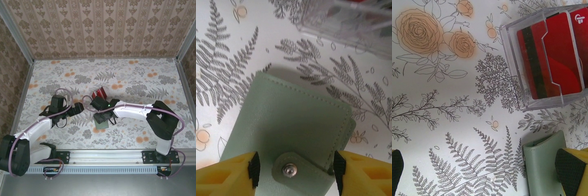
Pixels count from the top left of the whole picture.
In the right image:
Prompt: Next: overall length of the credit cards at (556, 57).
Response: 0.083 m

